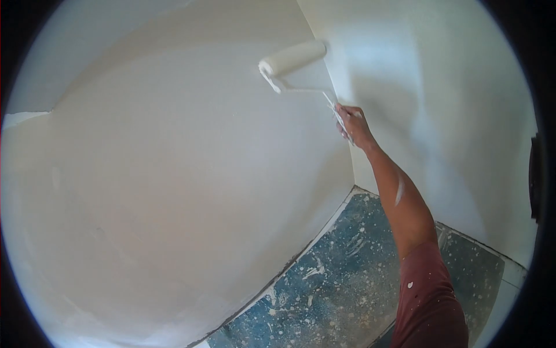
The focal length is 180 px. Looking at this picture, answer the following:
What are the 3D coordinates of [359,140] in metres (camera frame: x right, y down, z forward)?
(0.221, -0.097, 0.404)

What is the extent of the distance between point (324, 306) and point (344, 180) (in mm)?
570

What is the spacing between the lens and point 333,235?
0.76 m

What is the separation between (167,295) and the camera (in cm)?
41.0

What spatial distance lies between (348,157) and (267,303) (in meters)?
0.75

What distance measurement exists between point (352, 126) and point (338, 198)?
0.50m

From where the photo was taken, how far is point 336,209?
0.84 m

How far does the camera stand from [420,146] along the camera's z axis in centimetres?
46.9

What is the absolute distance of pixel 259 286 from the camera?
666 mm

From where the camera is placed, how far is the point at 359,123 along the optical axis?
1.284 ft

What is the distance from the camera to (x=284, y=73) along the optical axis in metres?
0.41

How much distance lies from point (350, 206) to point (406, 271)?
25.69 inches

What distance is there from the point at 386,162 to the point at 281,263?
585 mm

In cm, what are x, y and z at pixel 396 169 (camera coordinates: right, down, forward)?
(27.4, -2.1, 32.2)

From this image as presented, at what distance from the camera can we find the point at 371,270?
0.55 m

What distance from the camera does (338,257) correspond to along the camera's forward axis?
2.211 ft

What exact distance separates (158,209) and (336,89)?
0.69m

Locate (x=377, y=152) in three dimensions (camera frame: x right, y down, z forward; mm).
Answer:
(248, -62, 363)
